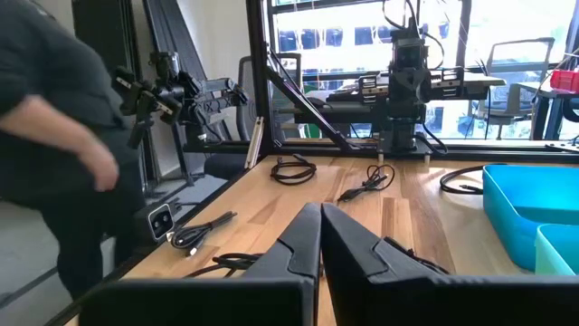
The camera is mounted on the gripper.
As the gripper's camera sees it, which way, up or down, to aim at the teal bin at (557, 236)? Answer: Down
Would lining up on the teal bin at (557, 236) mean heading right? Answer: Yes
Given the gripper's current pointing direction, how far ahead of the fingertips is the teal bin at (557, 236)? Answer: 6.5 in
